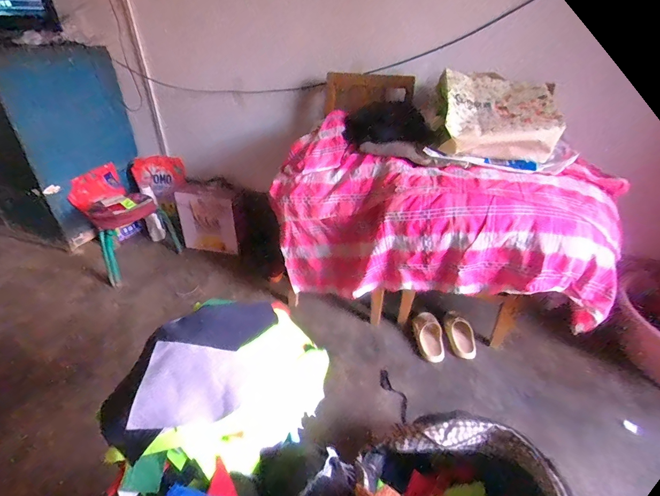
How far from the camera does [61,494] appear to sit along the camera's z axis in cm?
103.7

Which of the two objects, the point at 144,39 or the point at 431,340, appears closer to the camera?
the point at 431,340

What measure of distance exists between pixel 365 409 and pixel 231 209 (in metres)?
1.031

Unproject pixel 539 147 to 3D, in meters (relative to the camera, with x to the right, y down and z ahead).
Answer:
(0.590, -0.283, 0.957)

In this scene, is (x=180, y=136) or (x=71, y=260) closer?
(x=71, y=260)

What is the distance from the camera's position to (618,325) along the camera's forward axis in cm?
110.3

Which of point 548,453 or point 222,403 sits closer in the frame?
point 222,403

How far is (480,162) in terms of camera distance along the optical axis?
1.002 m

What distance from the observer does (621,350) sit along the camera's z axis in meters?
1.142

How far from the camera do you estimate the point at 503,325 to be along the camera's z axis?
1.215 meters

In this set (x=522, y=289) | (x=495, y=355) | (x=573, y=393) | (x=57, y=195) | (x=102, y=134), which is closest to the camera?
(x=522, y=289)

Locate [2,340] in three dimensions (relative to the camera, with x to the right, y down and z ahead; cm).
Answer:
(-112.0, 31.6, 116.6)

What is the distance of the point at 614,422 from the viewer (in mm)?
1010

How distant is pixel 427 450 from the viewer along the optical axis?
2.567 feet

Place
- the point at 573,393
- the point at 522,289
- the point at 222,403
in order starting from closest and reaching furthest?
the point at 222,403 → the point at 522,289 → the point at 573,393

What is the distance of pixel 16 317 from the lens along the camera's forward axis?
125.6 cm

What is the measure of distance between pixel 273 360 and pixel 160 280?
1066 millimetres

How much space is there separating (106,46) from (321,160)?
48.50 inches

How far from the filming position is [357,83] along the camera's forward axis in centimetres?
125.9

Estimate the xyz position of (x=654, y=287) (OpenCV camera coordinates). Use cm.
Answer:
(96.2, 11.6, 100.9)

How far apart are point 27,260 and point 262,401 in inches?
63.54

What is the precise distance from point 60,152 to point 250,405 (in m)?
1.818

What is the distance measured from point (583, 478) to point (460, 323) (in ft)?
1.724
